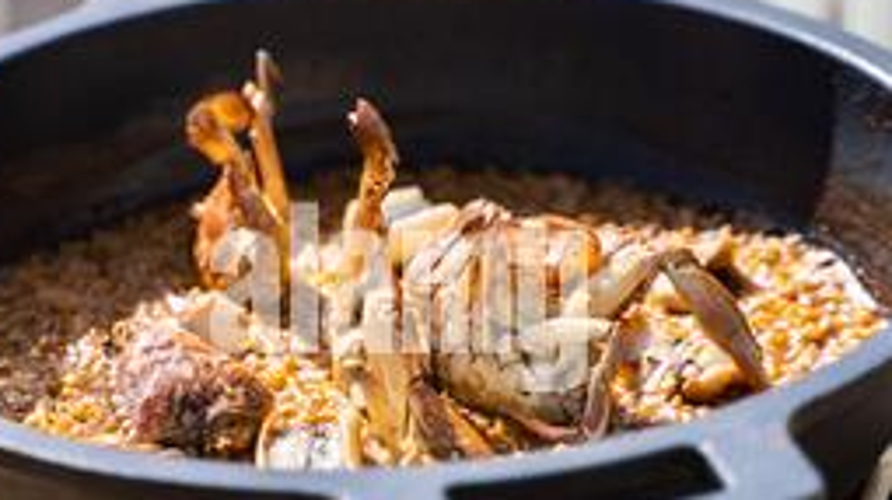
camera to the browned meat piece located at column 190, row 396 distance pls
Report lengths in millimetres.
Roughly 994 millimetres from the viewpoint.
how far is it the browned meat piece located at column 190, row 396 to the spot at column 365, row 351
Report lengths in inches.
It's about 1.8 inches.
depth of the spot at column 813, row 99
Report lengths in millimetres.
1107 millimetres.
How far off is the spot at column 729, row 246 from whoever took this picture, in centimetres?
About 109.3 centimetres from the camera.
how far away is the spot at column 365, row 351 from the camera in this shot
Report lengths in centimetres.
Around 98.3 centimetres.
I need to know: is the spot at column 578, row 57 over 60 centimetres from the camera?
Yep
